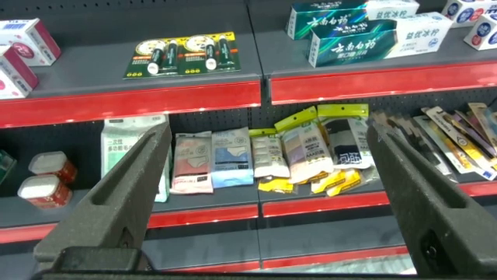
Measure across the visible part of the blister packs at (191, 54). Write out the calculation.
True size: about 17.9 cm
Edges: (130, 60), (238, 51)
Size in pixels = sqrt((238 - 130)^2 + (60 - 51)^2) = 108 px
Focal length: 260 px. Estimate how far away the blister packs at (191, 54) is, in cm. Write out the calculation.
Distance = focal length * true size / size in pixels = 260 * 17.9 / 108 = 43.1 cm
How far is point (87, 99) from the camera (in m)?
0.381
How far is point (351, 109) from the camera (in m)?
0.777
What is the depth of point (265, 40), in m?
0.461
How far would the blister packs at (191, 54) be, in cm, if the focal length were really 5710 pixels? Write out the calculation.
Distance = focal length * true size / size in pixels = 5710 * 17.9 / 108 = 946.4 cm
